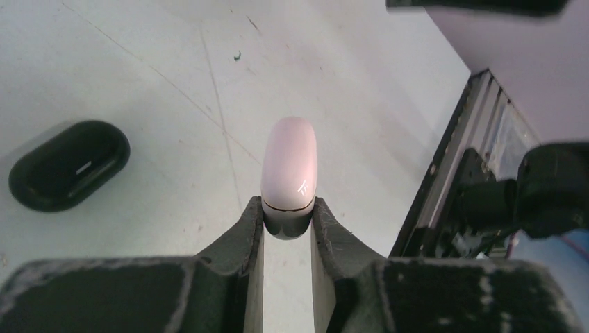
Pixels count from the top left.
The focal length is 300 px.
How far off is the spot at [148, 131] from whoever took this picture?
About 0.225 m.

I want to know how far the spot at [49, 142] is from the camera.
About 0.176 m.

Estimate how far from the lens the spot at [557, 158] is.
About 0.295 m.

